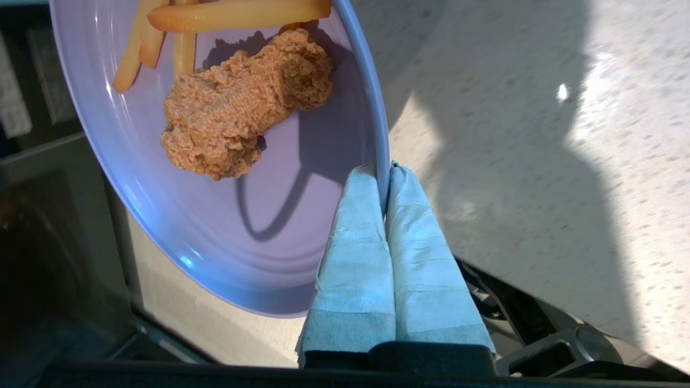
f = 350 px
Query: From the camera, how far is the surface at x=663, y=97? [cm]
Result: Around 16.0 cm
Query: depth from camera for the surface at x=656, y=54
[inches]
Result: Around 6.0 in
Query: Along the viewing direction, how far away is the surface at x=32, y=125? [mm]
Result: Around 243 mm
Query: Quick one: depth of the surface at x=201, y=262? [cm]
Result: Around 20.7 cm
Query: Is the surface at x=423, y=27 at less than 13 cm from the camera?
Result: No
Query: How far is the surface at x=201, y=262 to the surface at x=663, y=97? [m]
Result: Around 0.254 m
